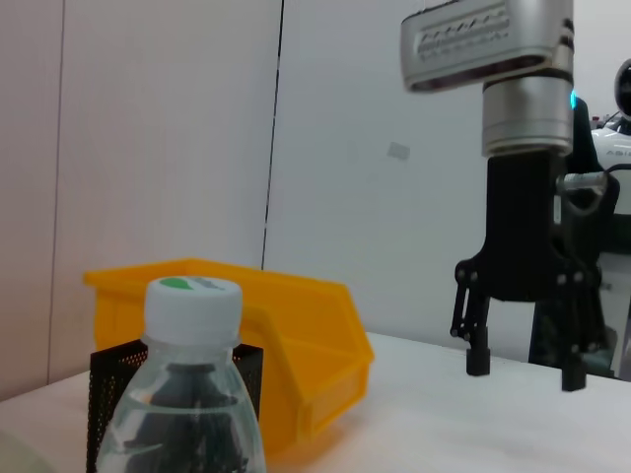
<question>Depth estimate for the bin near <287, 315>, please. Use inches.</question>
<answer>22.0 in.</answer>
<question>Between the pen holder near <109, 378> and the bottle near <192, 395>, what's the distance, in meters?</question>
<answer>0.148 m.</answer>
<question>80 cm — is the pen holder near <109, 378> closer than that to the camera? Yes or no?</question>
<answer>Yes.</answer>
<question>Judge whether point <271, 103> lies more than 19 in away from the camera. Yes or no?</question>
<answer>Yes.</answer>
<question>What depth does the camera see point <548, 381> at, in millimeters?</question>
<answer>703 mm.</answer>
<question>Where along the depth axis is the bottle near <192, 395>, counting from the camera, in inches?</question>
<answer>7.5 in.</answer>
